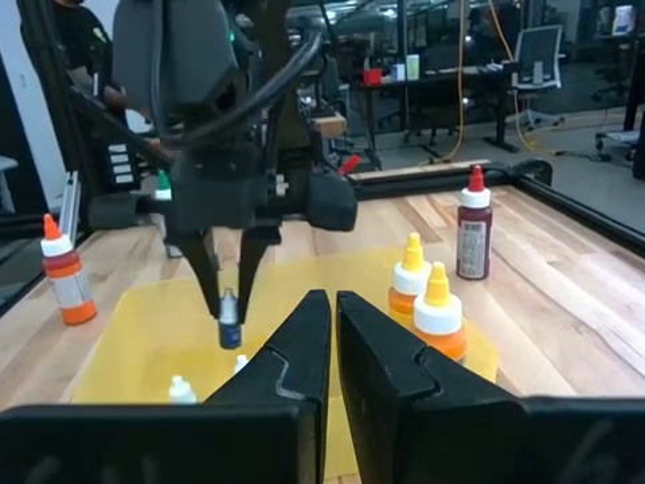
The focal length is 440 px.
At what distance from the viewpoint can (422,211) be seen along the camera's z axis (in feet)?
2.265

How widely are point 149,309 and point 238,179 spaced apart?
0.197 m

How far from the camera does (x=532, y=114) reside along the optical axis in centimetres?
458.5

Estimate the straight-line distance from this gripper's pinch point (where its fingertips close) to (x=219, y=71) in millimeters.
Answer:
154

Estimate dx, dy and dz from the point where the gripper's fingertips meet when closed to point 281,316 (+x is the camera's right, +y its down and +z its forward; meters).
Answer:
(-0.044, 0.052, 0.305)

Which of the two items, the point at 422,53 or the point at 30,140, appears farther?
the point at 422,53

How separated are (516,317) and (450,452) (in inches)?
15.66

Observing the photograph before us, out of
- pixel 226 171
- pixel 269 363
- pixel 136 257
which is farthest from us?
pixel 136 257

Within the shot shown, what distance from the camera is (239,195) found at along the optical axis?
9.77 inches

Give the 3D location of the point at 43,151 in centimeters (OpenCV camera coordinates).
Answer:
(-200.9, -65.4, 302.2)

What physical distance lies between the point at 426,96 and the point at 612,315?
4109mm

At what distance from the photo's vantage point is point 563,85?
4466 mm

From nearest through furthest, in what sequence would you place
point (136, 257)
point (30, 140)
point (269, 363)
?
point (269, 363) < point (136, 257) < point (30, 140)

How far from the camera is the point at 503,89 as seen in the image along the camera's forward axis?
4284 mm

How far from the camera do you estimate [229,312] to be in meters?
0.332

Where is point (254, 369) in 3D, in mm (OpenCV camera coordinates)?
(-11, 20, 67)

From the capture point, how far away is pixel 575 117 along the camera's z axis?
15.043ft

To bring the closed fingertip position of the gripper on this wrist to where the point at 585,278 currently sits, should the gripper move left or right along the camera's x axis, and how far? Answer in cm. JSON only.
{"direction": "right", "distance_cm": 26.5}

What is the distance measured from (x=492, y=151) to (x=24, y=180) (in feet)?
12.447

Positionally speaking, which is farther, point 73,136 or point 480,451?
point 73,136

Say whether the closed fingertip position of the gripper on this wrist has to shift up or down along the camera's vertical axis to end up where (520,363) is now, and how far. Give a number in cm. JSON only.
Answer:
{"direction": "down", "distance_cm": 7.7}

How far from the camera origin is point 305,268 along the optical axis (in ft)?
1.320

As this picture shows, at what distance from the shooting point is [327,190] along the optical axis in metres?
0.305

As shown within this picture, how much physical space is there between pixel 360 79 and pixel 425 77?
0.587 meters

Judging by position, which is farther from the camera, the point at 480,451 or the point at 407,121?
the point at 407,121

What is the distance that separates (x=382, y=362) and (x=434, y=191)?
74.0 centimetres

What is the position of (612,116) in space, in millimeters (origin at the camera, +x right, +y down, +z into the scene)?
(2930, -1276, 4570)
